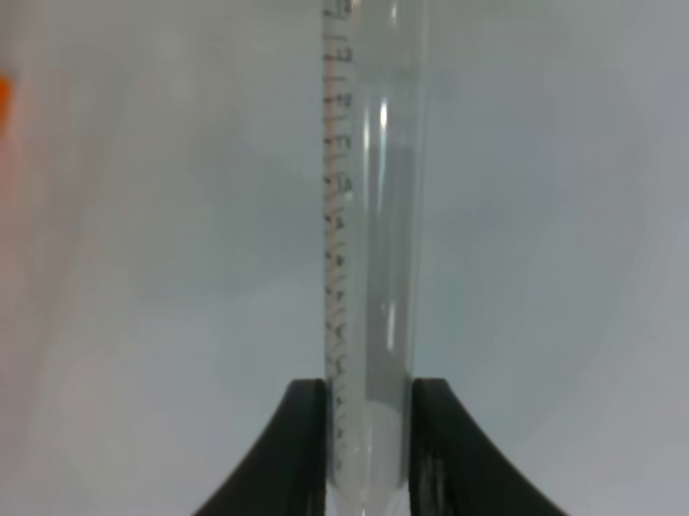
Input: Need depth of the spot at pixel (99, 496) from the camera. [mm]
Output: The camera is 81mm from the spot at pixel (99, 496).
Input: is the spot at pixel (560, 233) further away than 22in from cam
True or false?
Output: false
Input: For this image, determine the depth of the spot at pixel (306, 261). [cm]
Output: 27.6cm or so.
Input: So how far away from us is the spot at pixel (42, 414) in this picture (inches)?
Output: That's 10.6in.
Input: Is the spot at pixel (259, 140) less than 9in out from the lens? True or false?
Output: false
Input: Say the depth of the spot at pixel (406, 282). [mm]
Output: About 276mm from the camera.
